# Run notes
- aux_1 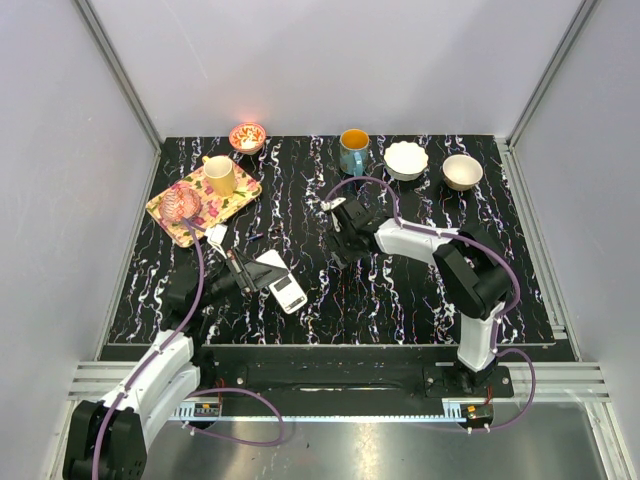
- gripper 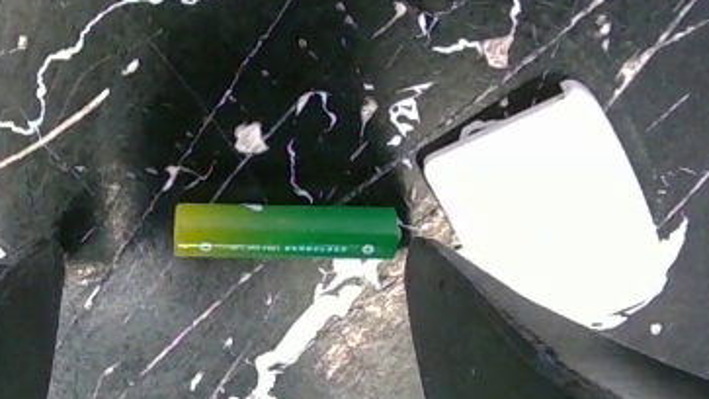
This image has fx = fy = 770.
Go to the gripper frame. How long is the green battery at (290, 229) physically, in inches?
Roughly 1.8 in
